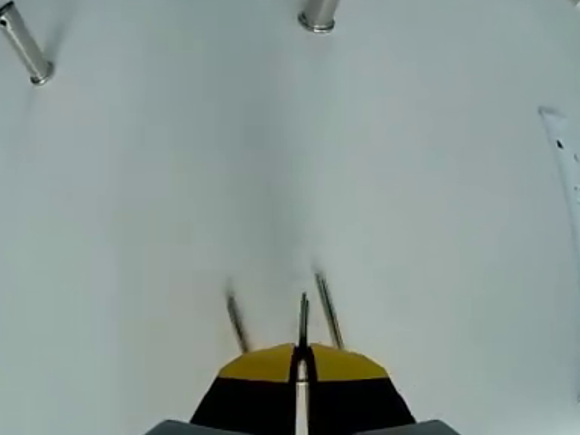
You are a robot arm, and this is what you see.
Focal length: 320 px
1. In this picture, how far from the camera is point (529, 379)? Answer in centimeters.
16.4 centimetres
2. Report the depth value at point (154, 98). Answer in centimeters.
15.7 centimetres
3. Straight-line distance, point (154, 98) to point (443, 2)? Answer in centimeters.
28.4 centimetres
4. Estimate the distance that separates point (73, 428) and point (529, 379). Answer in centimeters.
29.3 centimetres
